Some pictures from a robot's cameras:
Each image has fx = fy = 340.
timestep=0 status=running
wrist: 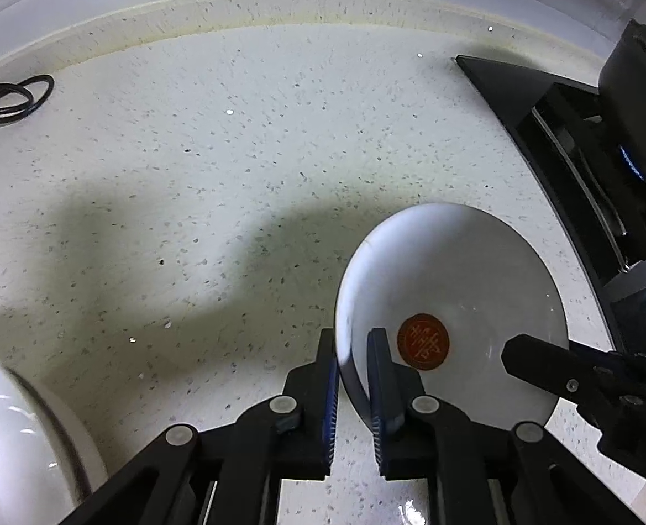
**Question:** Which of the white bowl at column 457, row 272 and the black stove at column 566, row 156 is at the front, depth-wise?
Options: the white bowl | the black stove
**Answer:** the white bowl

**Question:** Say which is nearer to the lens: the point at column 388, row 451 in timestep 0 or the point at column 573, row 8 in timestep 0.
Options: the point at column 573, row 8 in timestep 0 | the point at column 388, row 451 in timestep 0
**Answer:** the point at column 388, row 451 in timestep 0

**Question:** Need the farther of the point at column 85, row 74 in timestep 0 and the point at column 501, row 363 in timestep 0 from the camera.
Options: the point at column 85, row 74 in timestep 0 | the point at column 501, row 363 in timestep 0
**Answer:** the point at column 85, row 74 in timestep 0

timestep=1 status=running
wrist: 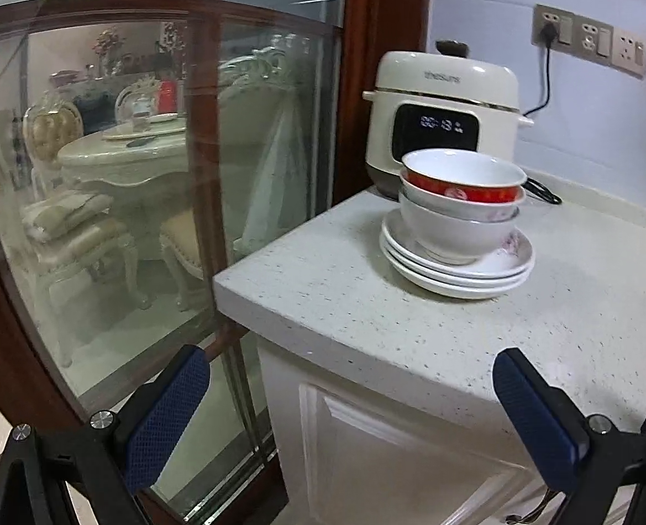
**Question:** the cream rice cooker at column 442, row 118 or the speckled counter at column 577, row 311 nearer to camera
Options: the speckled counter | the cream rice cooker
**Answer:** the speckled counter

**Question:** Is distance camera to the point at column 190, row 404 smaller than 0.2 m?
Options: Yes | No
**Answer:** Yes

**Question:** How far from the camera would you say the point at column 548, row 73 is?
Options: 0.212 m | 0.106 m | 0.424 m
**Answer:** 0.424 m

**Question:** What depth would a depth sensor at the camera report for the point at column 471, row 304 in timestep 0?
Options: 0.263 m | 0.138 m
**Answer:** 0.138 m

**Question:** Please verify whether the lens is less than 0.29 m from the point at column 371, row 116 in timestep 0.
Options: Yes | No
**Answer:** Yes

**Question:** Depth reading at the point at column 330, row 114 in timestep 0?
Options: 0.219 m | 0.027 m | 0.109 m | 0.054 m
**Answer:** 0.219 m

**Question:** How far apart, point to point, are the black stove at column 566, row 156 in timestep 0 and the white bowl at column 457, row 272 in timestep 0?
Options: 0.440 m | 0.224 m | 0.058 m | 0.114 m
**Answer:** 0.224 m

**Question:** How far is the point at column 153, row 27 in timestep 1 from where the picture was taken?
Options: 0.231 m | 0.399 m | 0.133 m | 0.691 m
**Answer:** 0.231 m

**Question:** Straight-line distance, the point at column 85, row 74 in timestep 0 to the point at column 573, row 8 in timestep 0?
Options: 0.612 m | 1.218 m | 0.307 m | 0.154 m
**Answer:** 0.612 m

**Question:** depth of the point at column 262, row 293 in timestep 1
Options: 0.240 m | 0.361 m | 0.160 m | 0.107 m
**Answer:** 0.240 m

